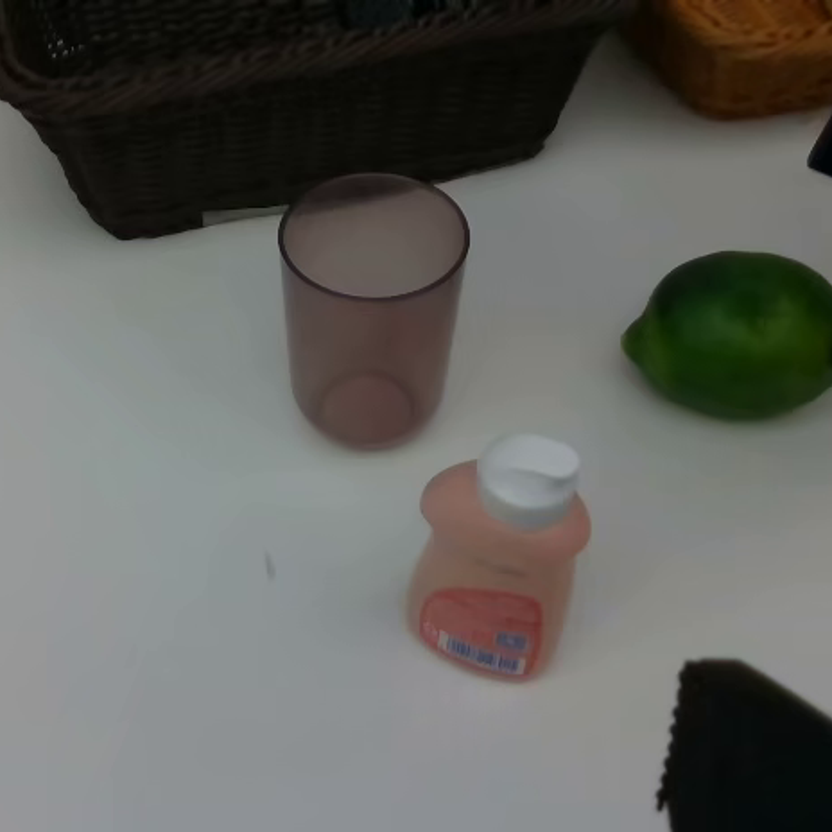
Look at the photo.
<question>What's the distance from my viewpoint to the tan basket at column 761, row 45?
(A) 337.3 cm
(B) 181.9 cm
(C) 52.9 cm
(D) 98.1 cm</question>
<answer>(C)</answer>
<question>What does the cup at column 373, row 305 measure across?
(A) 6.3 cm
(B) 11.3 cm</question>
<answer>(A)</answer>
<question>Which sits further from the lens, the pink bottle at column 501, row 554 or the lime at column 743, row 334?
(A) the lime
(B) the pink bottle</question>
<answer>(A)</answer>
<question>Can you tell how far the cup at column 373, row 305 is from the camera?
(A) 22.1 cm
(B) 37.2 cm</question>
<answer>(B)</answer>
